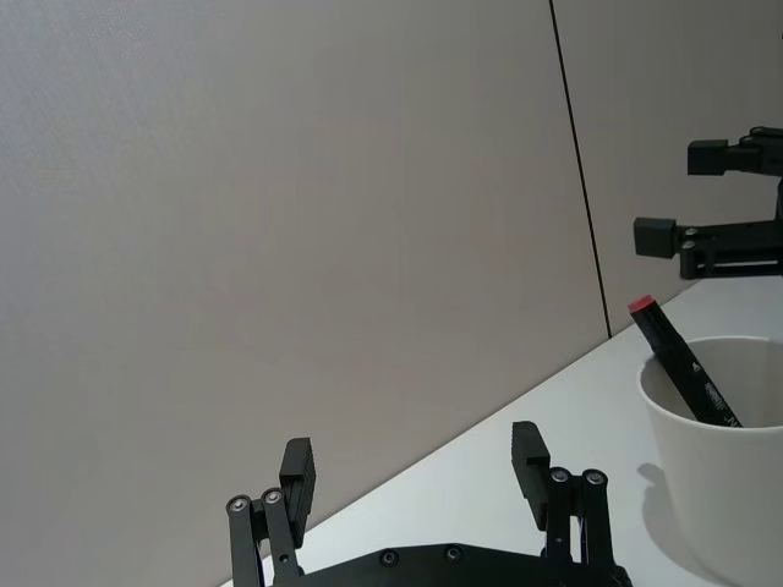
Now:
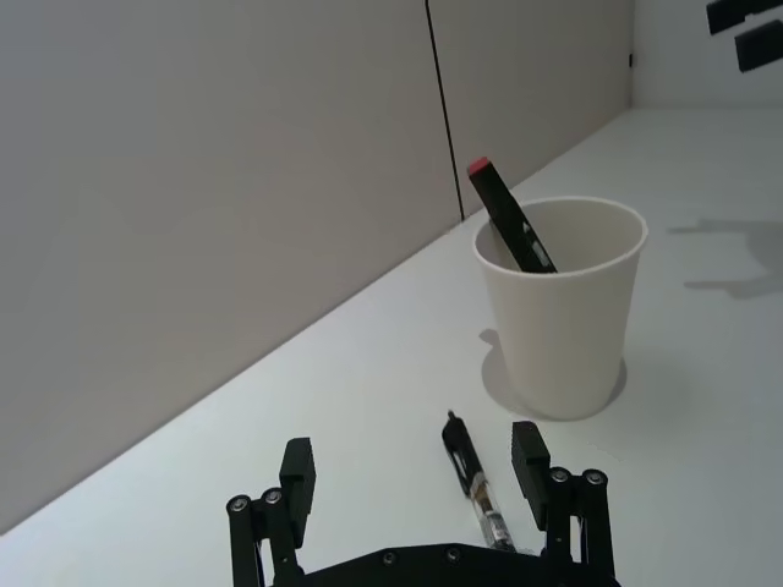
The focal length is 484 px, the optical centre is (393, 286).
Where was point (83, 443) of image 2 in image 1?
hidden
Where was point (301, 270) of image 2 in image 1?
[451, 382]
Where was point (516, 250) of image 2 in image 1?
[685, 390]
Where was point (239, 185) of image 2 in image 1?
[403, 303]
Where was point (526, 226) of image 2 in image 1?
[696, 367]
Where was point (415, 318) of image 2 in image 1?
[564, 441]
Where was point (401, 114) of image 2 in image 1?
[552, 236]
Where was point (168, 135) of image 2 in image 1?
[350, 262]
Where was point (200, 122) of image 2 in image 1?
[376, 251]
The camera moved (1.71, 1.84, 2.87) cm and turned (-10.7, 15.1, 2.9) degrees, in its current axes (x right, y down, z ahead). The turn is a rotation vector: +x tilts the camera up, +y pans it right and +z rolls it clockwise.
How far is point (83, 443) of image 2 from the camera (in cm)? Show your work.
Match in image 1: hidden, so can't triangulate
Depth by eye: about 33.5 cm
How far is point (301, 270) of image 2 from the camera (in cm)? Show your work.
Match in image 1: (451, 382)
Lens distortion: small
With the camera's turn undone = (451, 382) rotated by (10.7, -15.1, -2.9) degrees = (325, 290)
Shift in x = 325 - 301 = 24 px
Pixels from centre = 325 - 393 = -68 px
Depth = (focal length * move right - pixels from centre * move ahead) / shift = (484 * 1.71 - (-68) * 2.87) / 24 = (827.64 - (-195.16)) / 24 = 1022.8 / 24 = 42.6 cm
